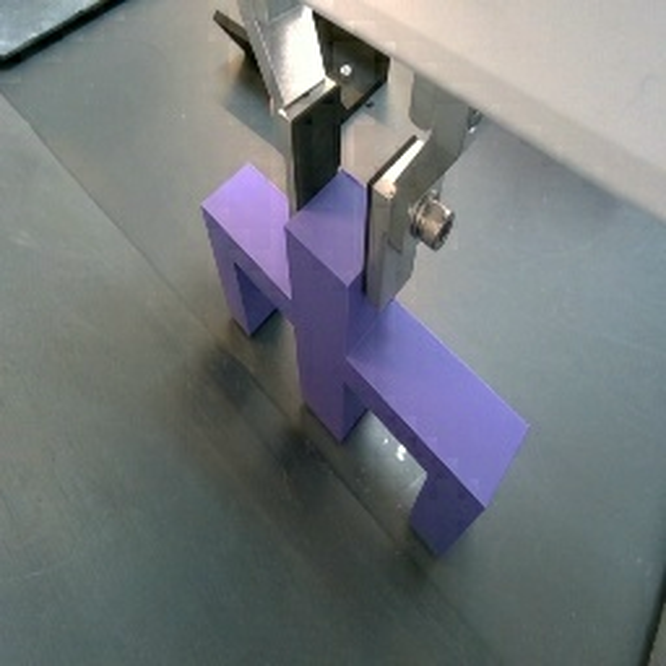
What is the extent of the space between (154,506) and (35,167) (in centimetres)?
23.1

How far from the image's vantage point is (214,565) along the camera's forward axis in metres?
0.190

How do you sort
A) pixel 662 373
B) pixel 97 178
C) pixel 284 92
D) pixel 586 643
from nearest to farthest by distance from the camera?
pixel 284 92 < pixel 586 643 < pixel 662 373 < pixel 97 178

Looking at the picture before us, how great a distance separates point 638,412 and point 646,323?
0.161ft

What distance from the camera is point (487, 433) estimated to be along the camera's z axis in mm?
150

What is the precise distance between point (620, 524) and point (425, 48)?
0.675ft

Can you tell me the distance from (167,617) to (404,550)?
11.1cm

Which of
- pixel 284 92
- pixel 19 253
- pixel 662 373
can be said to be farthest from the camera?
pixel 19 253

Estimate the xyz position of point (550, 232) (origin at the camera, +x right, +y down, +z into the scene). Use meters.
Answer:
(0.152, -0.051, 0.273)

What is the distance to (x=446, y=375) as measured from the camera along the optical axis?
0.527 ft

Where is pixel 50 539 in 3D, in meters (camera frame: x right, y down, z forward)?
(-0.134, 0.076, 0.196)

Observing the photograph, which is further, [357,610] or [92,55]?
[92,55]

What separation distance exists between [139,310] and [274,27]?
17.1 cm

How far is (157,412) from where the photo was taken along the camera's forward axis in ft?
0.729

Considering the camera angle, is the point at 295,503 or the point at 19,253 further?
the point at 19,253

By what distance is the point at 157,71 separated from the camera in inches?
14.23

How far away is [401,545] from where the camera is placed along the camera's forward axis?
0.634 feet

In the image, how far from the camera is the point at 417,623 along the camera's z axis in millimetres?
179

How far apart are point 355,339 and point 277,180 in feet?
0.545

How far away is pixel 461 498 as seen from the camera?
149mm

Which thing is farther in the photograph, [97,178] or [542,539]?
[97,178]

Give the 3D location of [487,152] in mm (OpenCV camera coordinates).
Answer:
(124, -103, 308)

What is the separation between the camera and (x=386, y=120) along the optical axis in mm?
326
